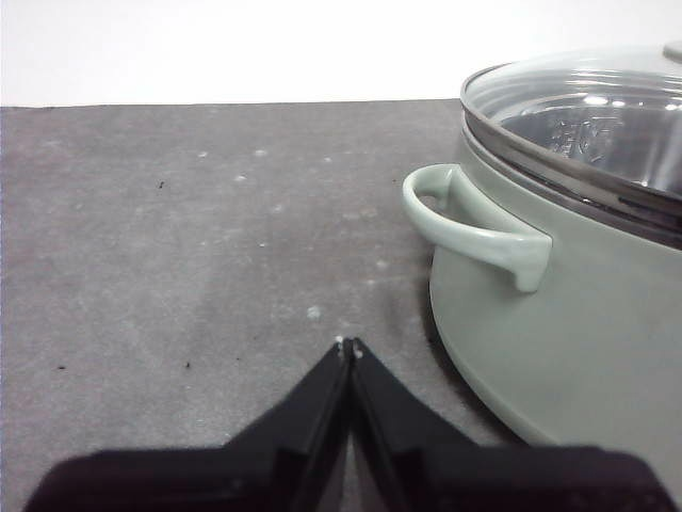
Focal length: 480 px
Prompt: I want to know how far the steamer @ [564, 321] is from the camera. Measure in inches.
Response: The camera is 7.1 in from the steamer @ [564, 321].

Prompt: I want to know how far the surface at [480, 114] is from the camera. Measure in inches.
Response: The camera is 8.1 in from the surface at [480, 114].

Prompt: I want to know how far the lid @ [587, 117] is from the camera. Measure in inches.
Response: The camera is 12.3 in from the lid @ [587, 117].

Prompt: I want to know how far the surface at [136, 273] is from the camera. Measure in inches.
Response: The camera is 14.3 in from the surface at [136, 273].

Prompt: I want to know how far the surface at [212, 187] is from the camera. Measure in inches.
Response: The camera is 19.0 in from the surface at [212, 187].

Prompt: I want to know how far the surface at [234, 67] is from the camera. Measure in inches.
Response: The camera is 27.3 in from the surface at [234, 67].

